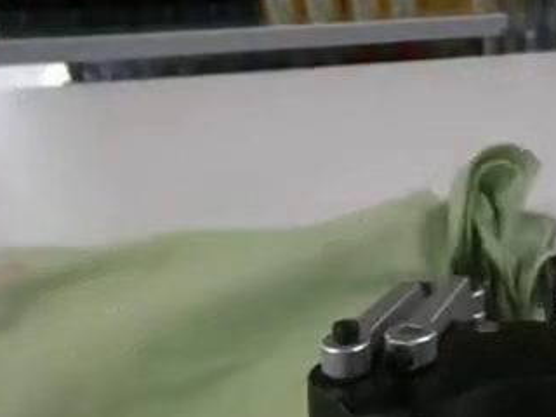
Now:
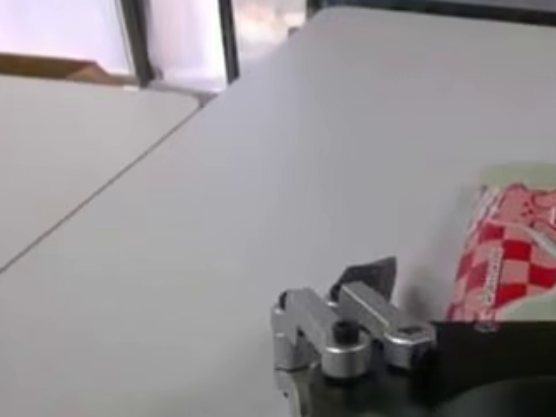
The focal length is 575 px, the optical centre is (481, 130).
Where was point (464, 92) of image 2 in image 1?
[54, 172]
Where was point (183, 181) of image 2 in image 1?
out of view
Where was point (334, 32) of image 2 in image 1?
out of view
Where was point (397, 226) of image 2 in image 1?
out of view
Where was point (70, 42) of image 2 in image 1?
out of view
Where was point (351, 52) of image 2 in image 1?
out of view
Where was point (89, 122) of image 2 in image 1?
out of view
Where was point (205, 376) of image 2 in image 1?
out of view
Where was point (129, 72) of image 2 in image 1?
out of view
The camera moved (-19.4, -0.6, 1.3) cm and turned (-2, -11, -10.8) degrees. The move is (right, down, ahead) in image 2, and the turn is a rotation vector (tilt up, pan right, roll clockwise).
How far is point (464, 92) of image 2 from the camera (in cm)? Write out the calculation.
In image 1: (54, 172)
Lens distortion: small
Corrected for the turn = (54, 172) rotated by (2, 11, 10.8) degrees = (206, 86)
Shift in x = 206 - 464 = -258 px
Pixels from centre = 206 - 481 = -275 px
Depth = (focal length * move right - pixels from centre * move ahead) / shift = (575 * (-19.4) - (-275) * 1.3) / (-258) = (-11155 - (-357.5)) / (-258) = -10797.5 / (-258) = 41.9 cm
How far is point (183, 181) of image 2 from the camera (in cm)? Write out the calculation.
In image 1: out of view, so can't triangulate
Depth ≈ 29.0 cm
